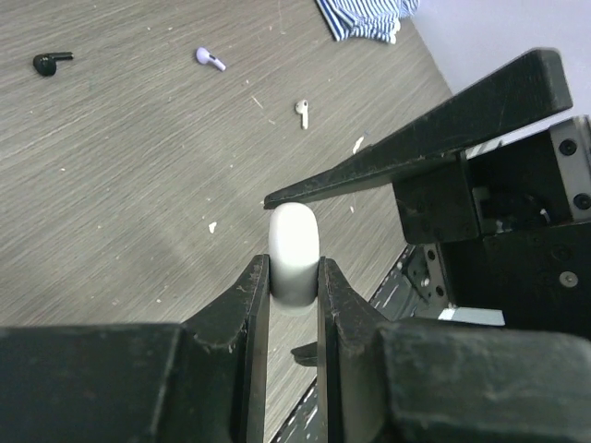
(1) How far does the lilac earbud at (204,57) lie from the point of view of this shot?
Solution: 364 millimetres
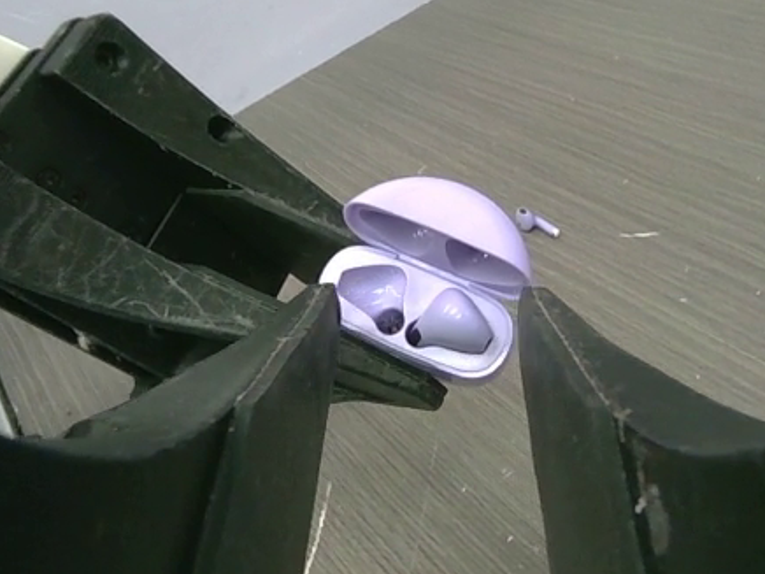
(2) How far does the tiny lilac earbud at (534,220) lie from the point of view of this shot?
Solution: 475 millimetres
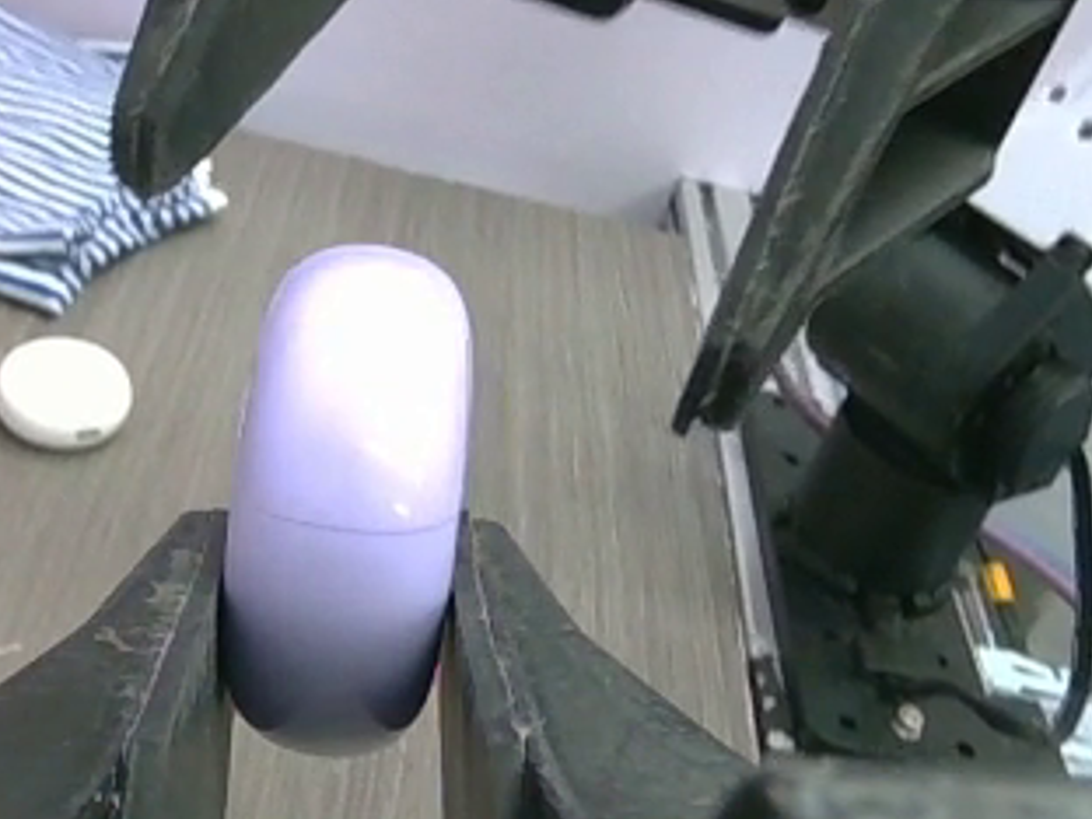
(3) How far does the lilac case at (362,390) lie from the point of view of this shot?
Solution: 118 millimetres
